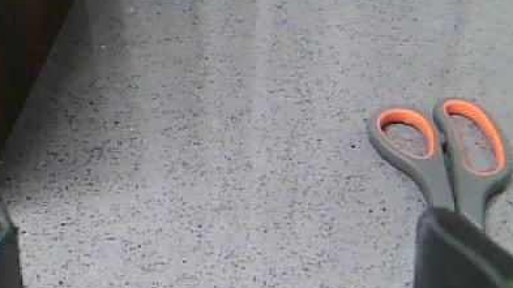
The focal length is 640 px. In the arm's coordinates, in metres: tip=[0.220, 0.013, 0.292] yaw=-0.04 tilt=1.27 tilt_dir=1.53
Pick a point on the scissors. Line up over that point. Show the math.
Scissors: pixel (465, 194)
Where the gripper would land: below the image
Error right in the image ≈ 0.130 m
Error up in the image ≈ 0.159 m
Image right, in the arm's axes = (cos(yaw), sin(yaw)) = (cos(-0.04), sin(-0.04)) = (0.999, -0.040)
Image up, in the arm's axes = (-sin(yaw), cos(yaw)) = (0.040, 0.999)
Move = error right · image right + error up · image up = 0.130 · (0.999, -0.040) + 0.159 · (0.040, 0.999) = (0.136, 0.154) m
Target = tip + move = (0.220, 0.013) + (0.136, 0.154) = (0.356, 0.167) m
Length of the move = √(0.136² + 0.154²) = 0.205 m
Already lined up (within 0.02 m)? 0.205 ≥ 0.02, so no
